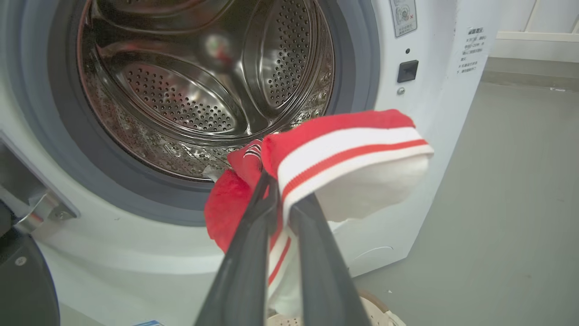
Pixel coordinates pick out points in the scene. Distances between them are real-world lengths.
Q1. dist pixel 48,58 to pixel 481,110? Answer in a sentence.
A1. It's about 141.6 centimetres.

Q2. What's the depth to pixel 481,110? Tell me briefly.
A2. Approximately 102.6 centimetres.

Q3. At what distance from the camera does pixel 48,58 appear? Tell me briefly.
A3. 16.6 centimetres.

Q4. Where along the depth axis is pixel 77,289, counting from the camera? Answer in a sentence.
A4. Its depth is about 28.9 centimetres.

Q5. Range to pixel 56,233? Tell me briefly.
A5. About 24.5 centimetres from the camera.

